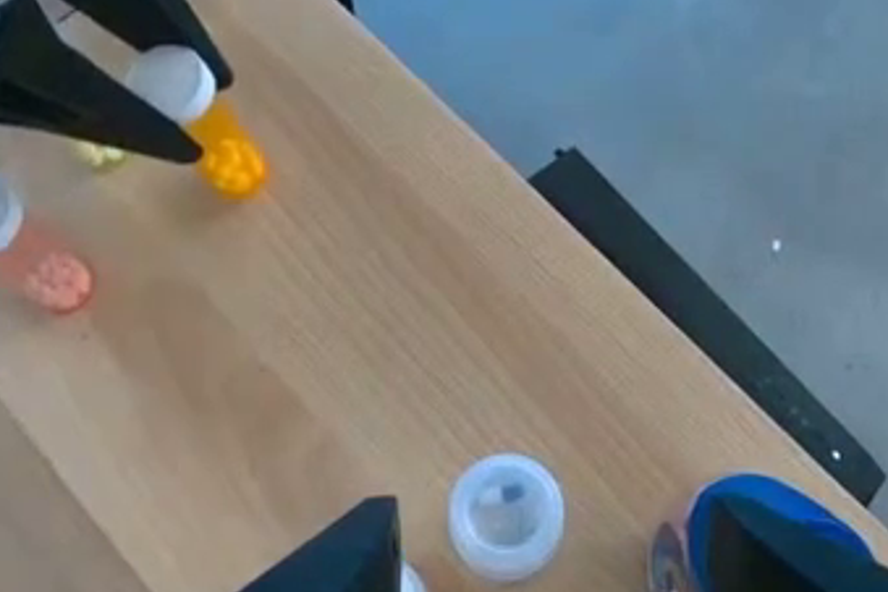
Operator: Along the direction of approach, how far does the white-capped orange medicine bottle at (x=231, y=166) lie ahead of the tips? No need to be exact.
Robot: 230 millimeters more.
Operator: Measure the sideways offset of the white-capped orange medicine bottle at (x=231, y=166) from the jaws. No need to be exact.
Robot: Just about 106 millimeters to the left.
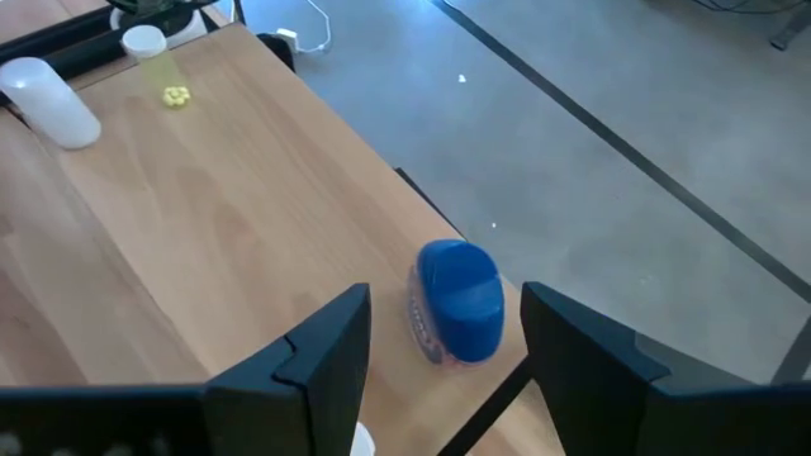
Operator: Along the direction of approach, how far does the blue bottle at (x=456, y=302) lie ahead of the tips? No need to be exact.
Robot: 85 millimeters more.
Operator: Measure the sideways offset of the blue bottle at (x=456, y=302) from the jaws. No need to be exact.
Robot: Just about 11 millimeters to the right.
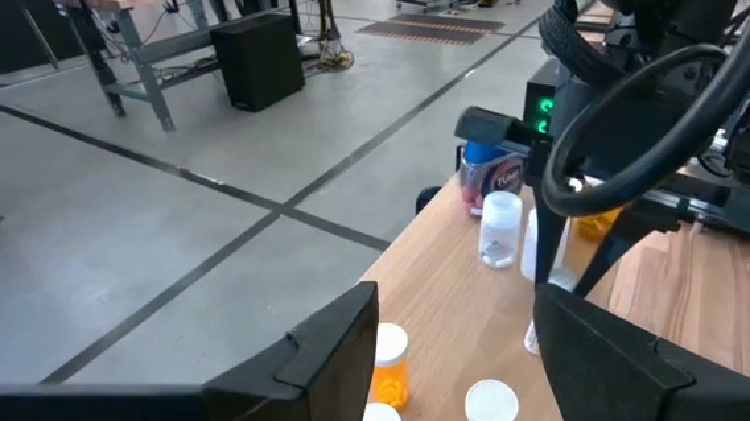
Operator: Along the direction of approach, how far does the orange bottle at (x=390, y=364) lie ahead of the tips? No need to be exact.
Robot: 102 millimeters more.
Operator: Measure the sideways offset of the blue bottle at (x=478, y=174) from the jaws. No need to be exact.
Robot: Just about 39 millimeters to the right.
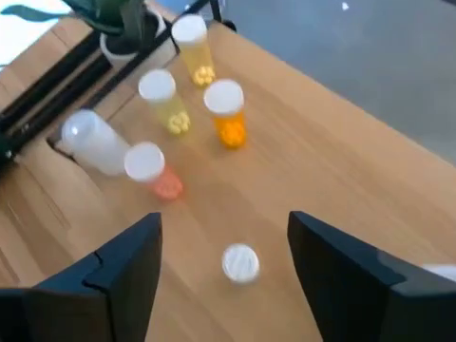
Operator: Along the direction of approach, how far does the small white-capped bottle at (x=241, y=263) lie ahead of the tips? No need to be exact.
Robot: 38 millimeters more.
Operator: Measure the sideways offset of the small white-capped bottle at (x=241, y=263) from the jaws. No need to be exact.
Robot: Just about 11 millimeters to the right.
